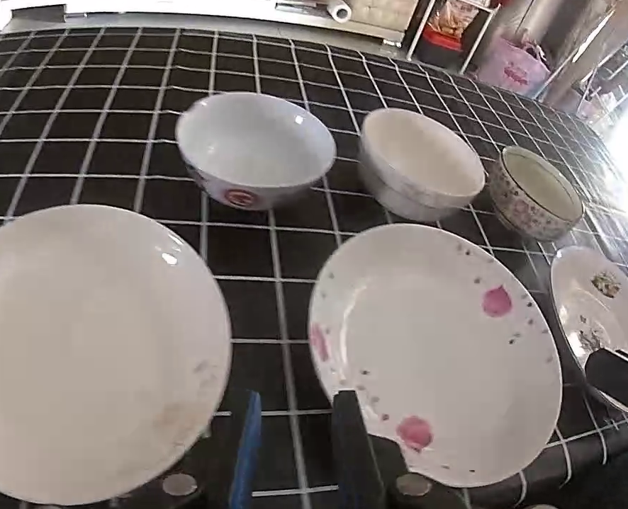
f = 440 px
farthest of the point at 25,464 and the black checked tablecloth at pixel 40,111: black checked tablecloth at pixel 40,111
est. distance the pink-flowered plate at pixel 436,352 to the deep patterned plate at pixel 607,309 (millimeters): 239
distance from the plain white bowl at pixel 422,168 to the black checked tablecloth at pixel 40,111 (millimeters): 371
